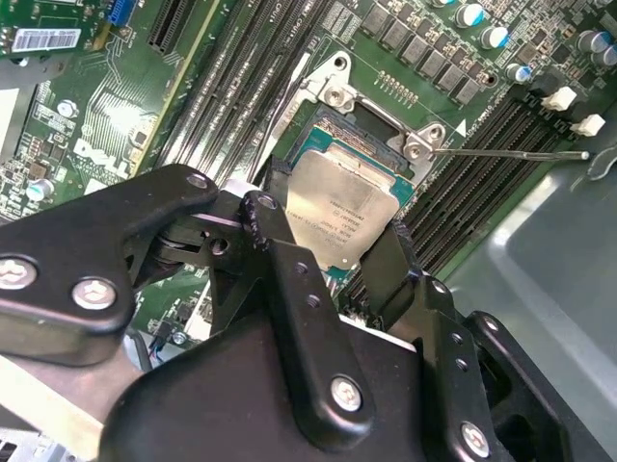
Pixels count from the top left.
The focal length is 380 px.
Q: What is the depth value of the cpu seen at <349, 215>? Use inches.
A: 5.8 inches
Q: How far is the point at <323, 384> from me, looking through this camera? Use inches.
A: 2.5 inches
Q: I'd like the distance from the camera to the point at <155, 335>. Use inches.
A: 9.2 inches
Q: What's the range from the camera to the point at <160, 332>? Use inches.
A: 9.2 inches
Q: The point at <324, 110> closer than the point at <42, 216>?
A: no
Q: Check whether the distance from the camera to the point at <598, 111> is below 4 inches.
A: no
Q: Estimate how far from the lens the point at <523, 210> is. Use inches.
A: 7.9 inches
